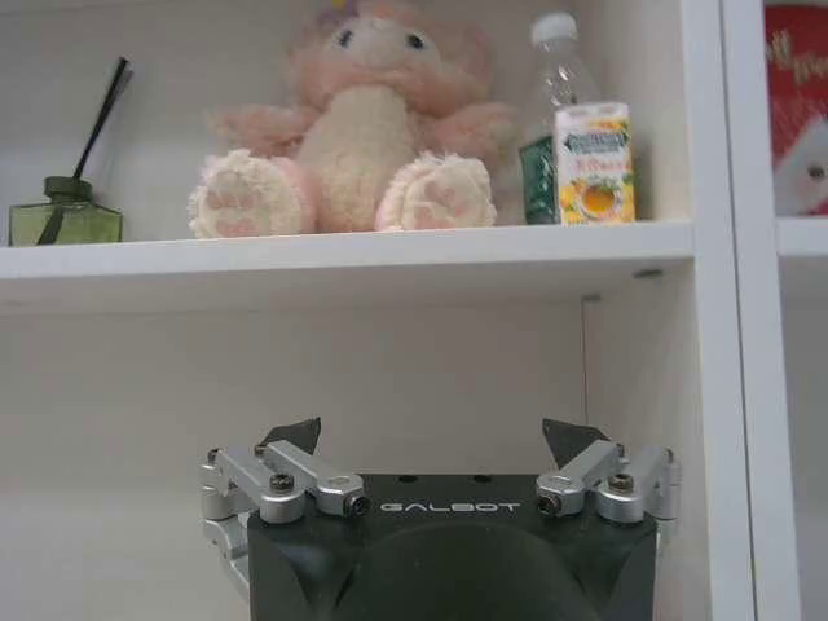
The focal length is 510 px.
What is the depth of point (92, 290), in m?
0.34
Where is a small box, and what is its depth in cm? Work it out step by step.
Position in the image: (593, 145)
Edges: (557, 166), (632, 161)
Span in pixels = √((632 − 557)² + (166 − 161)²) = 75 px
Actual span ≈ 4.1 cm
Distance = focal length × actual span ÷ span in pixels = 510 × 4.1 ÷ 75 = 27.9 cm
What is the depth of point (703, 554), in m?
0.24
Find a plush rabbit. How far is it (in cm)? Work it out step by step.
Position in the image: (390, 142)
Edges: (215, 122), (509, 110)
Span in pixels = √((509 − 215)² + (122 − 110)²) = 294 px
Actual span ≈ 23.6 cm
Distance = focal length × actual span ÷ span in pixels = 510 × 23.6 ÷ 294 = 40.9 cm
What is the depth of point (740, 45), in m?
0.24
